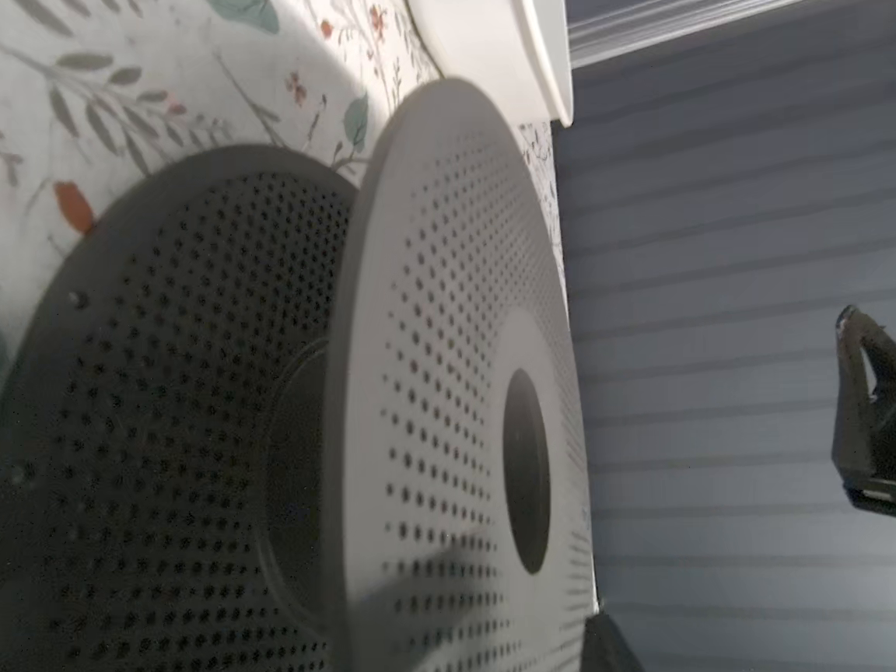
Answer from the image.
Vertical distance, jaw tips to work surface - 66 millimeters.
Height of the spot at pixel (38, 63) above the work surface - 0 millimeters.
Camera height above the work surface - 105 millimeters.
